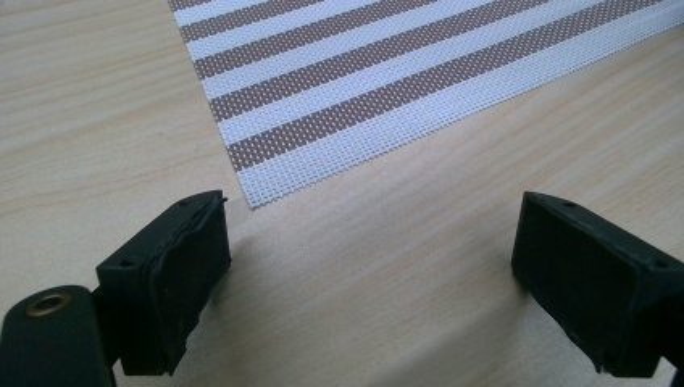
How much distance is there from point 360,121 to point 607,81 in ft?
0.332

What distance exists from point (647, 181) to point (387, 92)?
0.094 metres

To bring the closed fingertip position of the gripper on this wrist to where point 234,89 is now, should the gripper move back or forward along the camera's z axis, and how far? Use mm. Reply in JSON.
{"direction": "forward", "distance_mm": 20}

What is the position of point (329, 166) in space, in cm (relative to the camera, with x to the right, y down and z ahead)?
(-0.4, -0.9, 11.8)

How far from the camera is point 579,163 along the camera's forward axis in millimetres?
121

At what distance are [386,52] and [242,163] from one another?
0.075m

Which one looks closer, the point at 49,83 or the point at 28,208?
the point at 28,208

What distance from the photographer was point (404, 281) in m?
0.102

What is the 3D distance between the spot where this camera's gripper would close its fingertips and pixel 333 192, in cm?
1.5

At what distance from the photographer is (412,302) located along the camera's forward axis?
3.91 inches

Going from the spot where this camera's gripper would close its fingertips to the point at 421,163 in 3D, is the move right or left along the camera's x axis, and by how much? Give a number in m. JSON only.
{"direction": "right", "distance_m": 0.018}

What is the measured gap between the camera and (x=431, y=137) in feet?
0.409

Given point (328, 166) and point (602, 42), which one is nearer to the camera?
point (328, 166)

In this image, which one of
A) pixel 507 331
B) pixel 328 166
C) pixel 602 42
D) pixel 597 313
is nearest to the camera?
pixel 597 313

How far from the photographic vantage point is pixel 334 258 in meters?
0.105

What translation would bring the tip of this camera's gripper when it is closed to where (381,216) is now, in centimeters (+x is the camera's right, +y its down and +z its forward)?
(0.3, 0.0, -0.3)

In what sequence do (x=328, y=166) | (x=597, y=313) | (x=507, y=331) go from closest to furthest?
(x=597, y=313) → (x=507, y=331) → (x=328, y=166)

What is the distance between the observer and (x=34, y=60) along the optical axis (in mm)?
140

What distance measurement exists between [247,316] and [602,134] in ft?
0.448

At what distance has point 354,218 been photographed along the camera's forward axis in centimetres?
11.0

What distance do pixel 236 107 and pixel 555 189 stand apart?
0.115 metres

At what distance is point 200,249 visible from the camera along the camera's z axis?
0.077m

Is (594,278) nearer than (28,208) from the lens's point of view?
Yes

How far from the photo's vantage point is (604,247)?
63 millimetres

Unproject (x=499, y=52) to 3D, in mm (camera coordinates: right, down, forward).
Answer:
(65, -59, 144)

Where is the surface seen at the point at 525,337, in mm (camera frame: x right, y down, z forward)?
(50, 40, 96)

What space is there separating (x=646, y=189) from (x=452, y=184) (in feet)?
0.216
